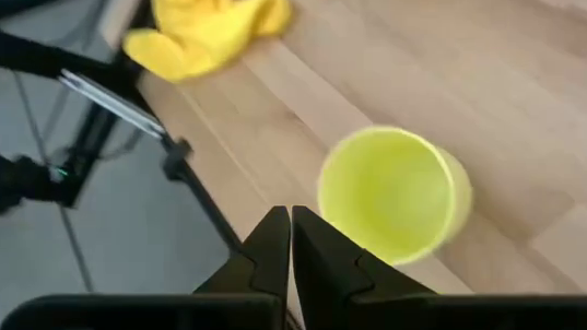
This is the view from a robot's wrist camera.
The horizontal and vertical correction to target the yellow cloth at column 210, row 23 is 7cm left and 6cm up.
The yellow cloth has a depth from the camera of 42cm.
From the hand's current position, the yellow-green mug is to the right.
